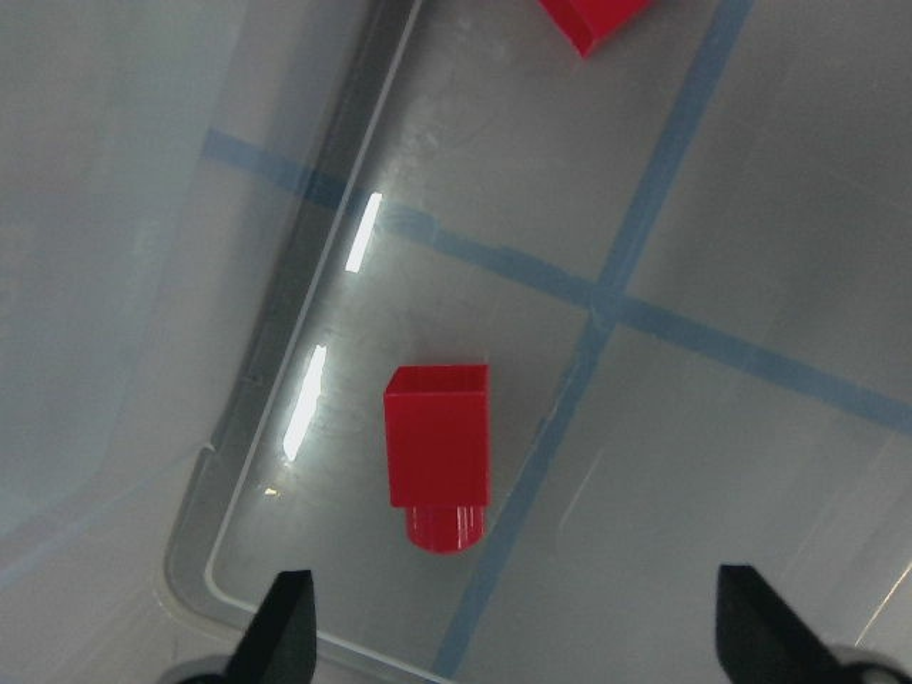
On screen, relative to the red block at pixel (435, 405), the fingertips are lower.
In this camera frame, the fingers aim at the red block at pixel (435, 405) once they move up.
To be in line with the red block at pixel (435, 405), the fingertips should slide 2 centimeters to the left.
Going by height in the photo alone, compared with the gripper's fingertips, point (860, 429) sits higher.
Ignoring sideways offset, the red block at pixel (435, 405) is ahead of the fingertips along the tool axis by 4 centimeters.
